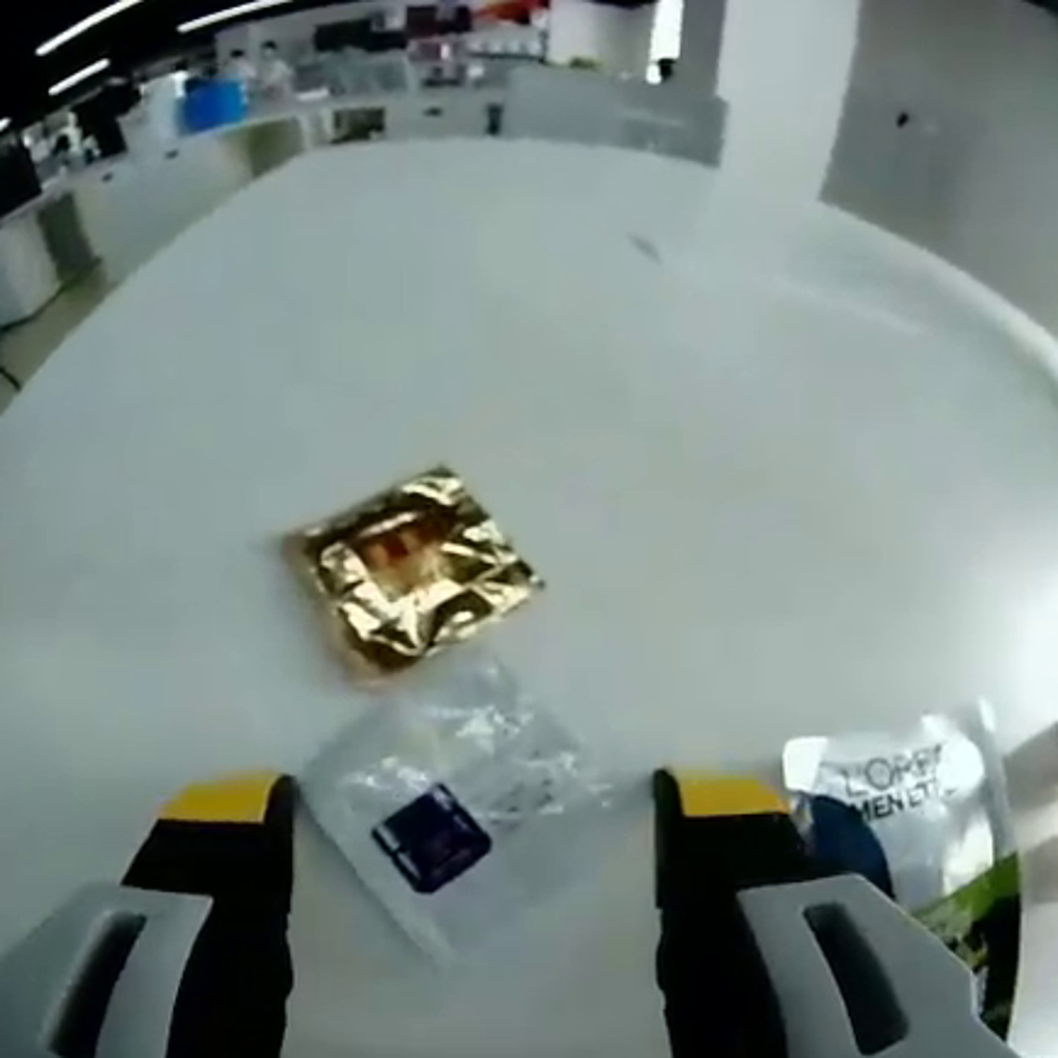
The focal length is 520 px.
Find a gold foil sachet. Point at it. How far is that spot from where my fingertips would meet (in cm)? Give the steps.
Where the fingertips would meet: at (444, 755), depth ≈ 12.4 cm
Gold foil sachet: at (415, 566), depth ≈ 15.8 cm
Forward = object depth - fingertip depth = 15.8 - 12.4 = 3.4 cm
Right of the fingertips ≈ -0.9 cm
Down from the fingertips ≈ -4.7 cm
Straight-line distance = √(forward² + right² + down²) = √(3.4² + (-0.9)² + (-4.7)²) = 5.9 cm
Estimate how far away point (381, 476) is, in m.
0.182
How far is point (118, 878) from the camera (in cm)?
10.0
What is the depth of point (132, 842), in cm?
10.7
